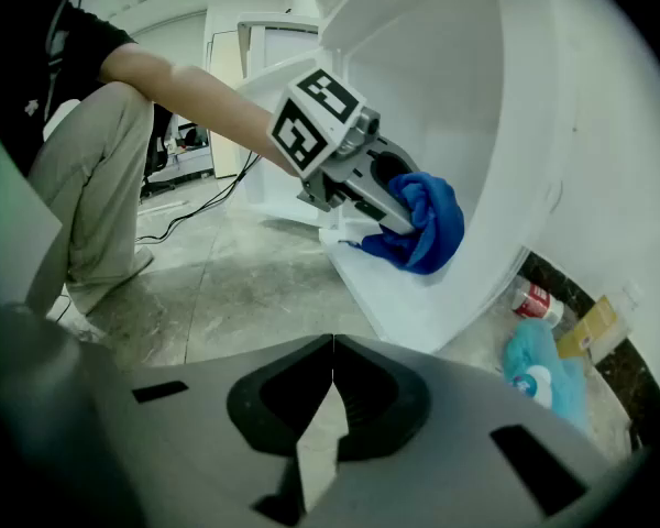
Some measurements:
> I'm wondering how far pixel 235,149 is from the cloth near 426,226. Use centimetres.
47.4
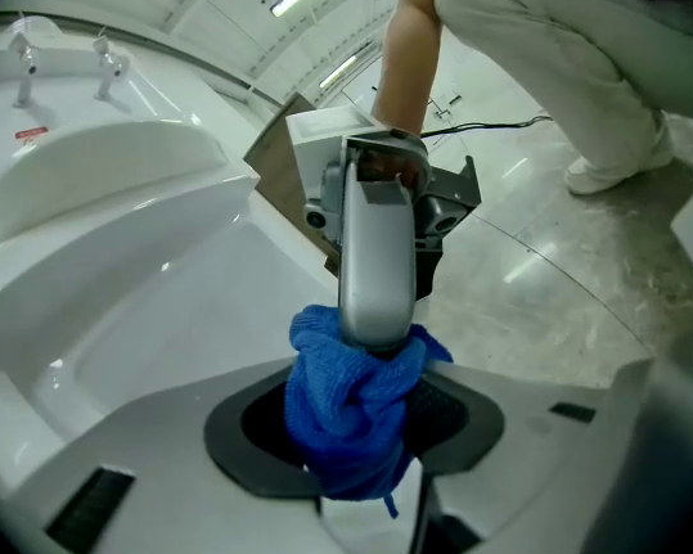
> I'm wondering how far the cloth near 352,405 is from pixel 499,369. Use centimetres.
26.1
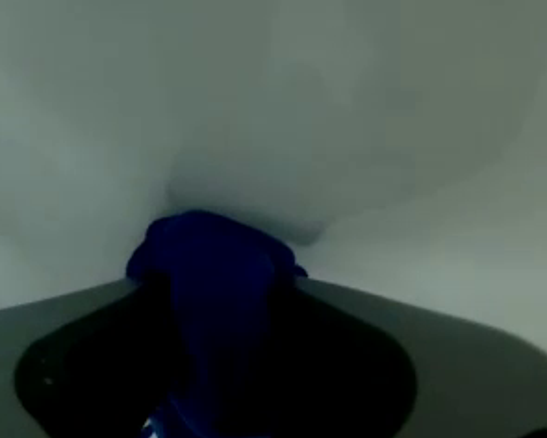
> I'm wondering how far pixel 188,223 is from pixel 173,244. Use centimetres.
1.0
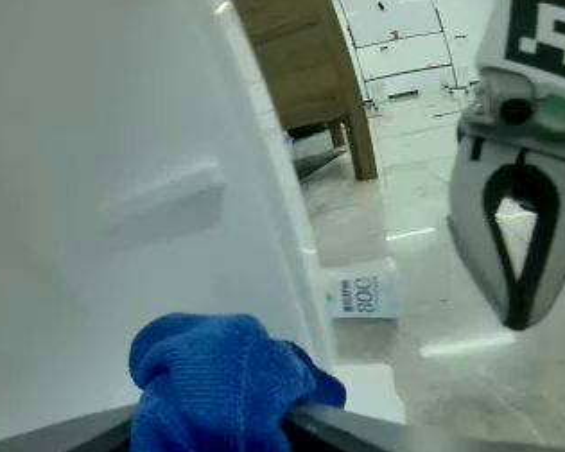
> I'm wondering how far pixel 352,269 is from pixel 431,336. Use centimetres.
10.4
